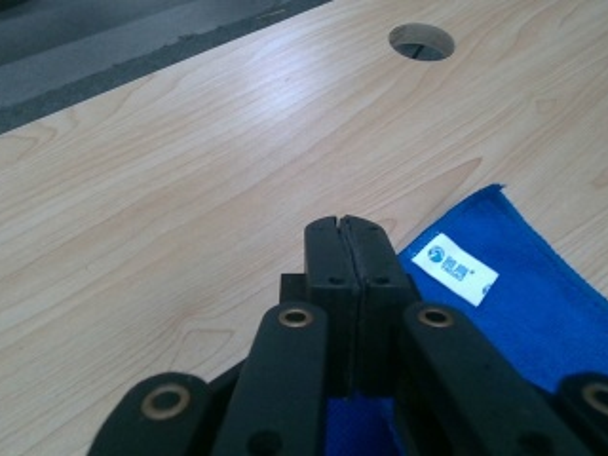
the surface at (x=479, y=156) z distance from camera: 24.3 cm
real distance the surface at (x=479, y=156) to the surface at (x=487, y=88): 6.7 cm
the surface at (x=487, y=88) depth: 27.9 cm
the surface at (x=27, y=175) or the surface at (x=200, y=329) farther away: the surface at (x=27, y=175)
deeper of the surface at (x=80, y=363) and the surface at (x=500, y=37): the surface at (x=500, y=37)
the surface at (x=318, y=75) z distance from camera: 28.3 cm
